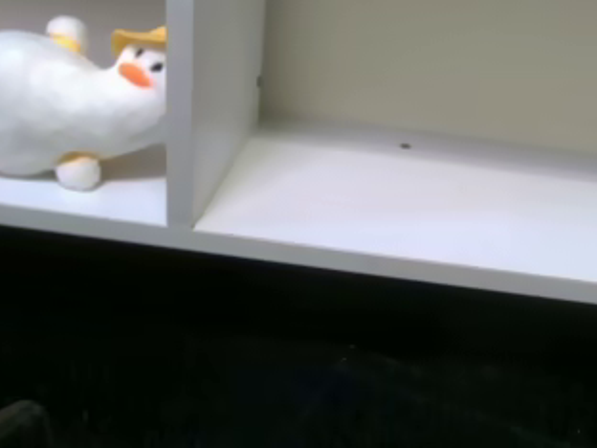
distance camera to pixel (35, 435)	0.096 m.
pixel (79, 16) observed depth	0.457 m.
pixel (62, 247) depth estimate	0.436 m.
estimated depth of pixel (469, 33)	0.438 m.
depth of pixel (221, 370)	0.345 m.
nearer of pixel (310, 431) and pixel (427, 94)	Pixel (310, 431).
